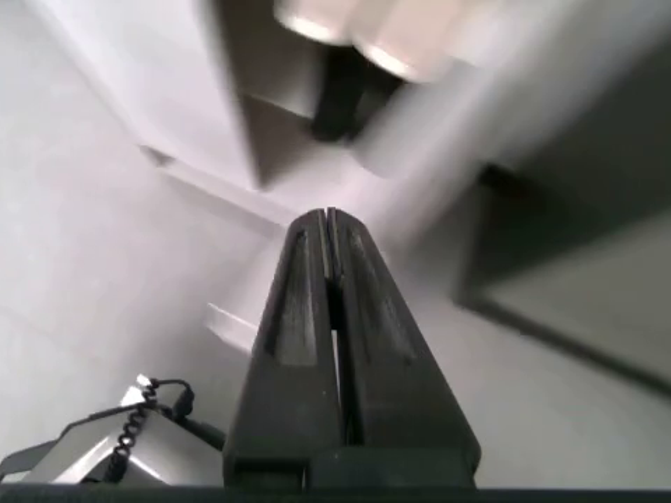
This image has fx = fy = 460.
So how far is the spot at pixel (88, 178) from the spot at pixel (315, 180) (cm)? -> roughly 55.6 cm
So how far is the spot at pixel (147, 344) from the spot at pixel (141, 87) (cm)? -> roughly 57.4 cm
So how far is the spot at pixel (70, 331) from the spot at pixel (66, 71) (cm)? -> roughly 63.3 cm
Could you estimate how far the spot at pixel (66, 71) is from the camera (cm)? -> Somewhere near 106.6 cm.
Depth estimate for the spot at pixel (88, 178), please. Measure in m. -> About 1.020 m.
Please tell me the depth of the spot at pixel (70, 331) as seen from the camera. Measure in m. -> About 0.969 m.
